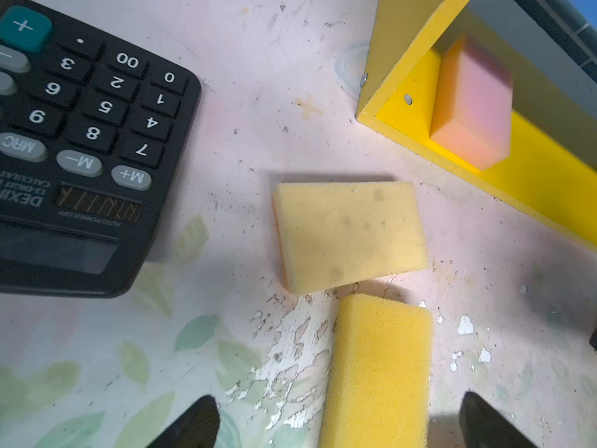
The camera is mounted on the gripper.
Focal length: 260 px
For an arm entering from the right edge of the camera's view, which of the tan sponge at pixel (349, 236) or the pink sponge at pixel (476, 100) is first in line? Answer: the pink sponge
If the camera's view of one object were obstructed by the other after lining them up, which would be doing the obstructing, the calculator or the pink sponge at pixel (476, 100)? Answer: the calculator
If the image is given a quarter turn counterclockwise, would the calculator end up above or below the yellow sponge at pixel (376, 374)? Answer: below
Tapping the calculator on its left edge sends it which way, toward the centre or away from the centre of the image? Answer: toward the centre
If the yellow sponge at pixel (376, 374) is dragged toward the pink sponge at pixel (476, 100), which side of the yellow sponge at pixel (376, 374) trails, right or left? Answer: left
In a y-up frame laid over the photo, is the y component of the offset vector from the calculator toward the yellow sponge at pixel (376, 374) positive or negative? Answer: negative
